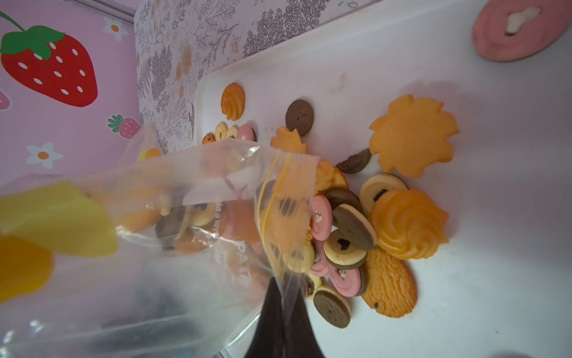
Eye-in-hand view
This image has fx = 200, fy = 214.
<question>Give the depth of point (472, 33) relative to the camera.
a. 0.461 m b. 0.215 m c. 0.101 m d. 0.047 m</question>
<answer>c. 0.101 m</answer>
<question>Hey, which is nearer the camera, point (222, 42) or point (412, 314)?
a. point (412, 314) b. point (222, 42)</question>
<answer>a. point (412, 314)</answer>
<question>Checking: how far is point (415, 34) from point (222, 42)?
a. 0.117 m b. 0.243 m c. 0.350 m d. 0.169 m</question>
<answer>b. 0.243 m</answer>
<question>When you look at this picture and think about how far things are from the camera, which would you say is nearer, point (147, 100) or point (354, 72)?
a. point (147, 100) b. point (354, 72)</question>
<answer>b. point (354, 72)</answer>
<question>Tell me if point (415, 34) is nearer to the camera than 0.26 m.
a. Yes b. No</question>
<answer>a. Yes</answer>
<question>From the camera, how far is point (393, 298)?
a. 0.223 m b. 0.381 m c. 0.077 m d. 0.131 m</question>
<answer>d. 0.131 m</answer>
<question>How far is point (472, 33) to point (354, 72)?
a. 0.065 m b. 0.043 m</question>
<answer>a. 0.065 m</answer>
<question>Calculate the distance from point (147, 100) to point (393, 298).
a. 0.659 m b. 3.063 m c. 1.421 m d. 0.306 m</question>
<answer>a. 0.659 m</answer>
